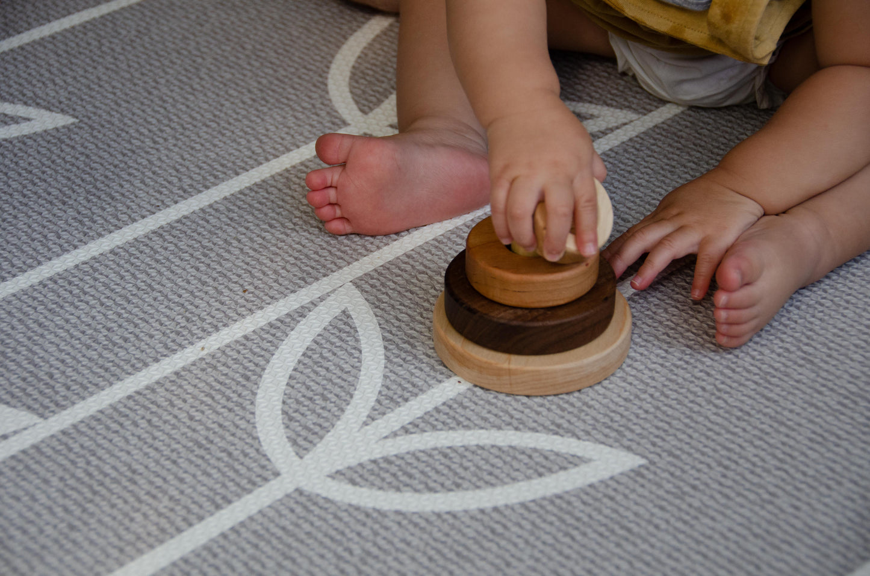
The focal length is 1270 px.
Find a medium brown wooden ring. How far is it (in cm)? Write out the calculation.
Pixel: (523, 273)
Edges: (465, 256), (587, 291)
Size in pixels = √((587 - 465)² + (291 - 256)²) = 127 px
Physical size ≈ 6.3 cm
Distance = focal length · physical size / size in pixels = 1270 · 6.3 / 127 = 63.0 cm
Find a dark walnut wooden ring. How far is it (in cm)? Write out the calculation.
Pixel: (527, 320)
Edges: (445, 312), (609, 318)
Size in pixels = √((609 - 445)² + (318 - 312)²) = 164 px
Physical size ≈ 8.2 cm
Distance = focal length · physical size / size in pixels = 1270 · 8.2 / 164 = 63.5 cm
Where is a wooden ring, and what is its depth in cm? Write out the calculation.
Pixel: (535, 366)
Edges: (441, 359), (627, 354)
Size in pixels = √((627 - 441)² + (359 - 354)²) = 186 px
Physical size ≈ 9.4 cm
Distance = focal length · physical size / size in pixels = 1270 · 9.4 / 186 = 64.2 cm
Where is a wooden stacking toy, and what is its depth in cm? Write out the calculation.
Pixel: (533, 314)
Edges: (433, 316), (630, 310)
Size in pixels = √((630 - 433)² + (316 - 310)²) = 197 px
Physical size ≈ 9.9 cm
Distance = focal length · physical size / size in pixels = 1270 · 9.9 / 197 = 63.8 cm
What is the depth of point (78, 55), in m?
0.914
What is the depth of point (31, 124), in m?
0.844
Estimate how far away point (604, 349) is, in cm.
64.1
